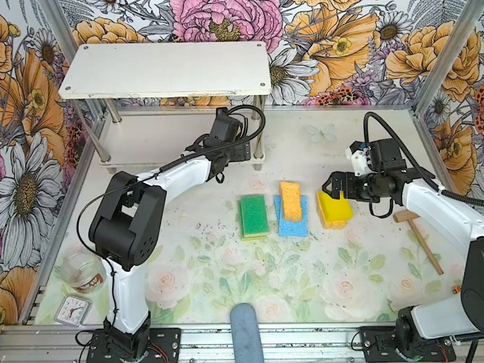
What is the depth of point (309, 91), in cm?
124.4
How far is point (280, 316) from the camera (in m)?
0.793
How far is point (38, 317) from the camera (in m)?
0.796
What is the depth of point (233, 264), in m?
0.875
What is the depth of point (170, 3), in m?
0.984
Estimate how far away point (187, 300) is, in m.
0.816
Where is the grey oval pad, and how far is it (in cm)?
(248, 351), 71.4 cm
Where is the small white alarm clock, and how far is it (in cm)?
(71, 310), 77.9 cm
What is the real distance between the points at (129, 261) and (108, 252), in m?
0.041
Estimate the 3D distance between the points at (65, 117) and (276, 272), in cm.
78.7
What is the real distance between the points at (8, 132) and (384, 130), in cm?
85.4
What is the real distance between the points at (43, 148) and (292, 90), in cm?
82.0
